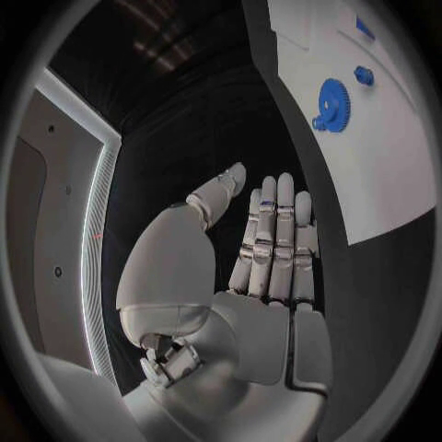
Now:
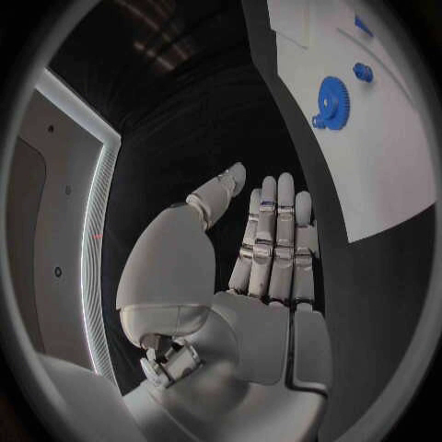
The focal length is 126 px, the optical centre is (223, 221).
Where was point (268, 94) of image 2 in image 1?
[268, 94]
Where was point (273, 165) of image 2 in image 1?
[272, 165]
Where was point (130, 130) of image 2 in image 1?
[130, 130]
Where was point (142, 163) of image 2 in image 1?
[142, 163]
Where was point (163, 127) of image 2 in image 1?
[163, 127]
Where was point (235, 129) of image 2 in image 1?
[235, 129]
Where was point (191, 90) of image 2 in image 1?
[192, 90]
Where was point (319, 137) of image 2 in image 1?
[320, 139]
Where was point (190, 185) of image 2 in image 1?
[190, 185]
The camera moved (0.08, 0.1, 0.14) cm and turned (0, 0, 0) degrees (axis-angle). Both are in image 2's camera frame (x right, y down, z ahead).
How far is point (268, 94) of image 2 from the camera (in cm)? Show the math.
Match in image 1: (268, 94)
Lens distortion: too large to triangulate
Depth ≈ 65.2 cm
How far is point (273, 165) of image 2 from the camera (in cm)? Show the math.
Match in image 1: (272, 165)
Lens distortion: too large to triangulate
Depth ≈ 57.9 cm
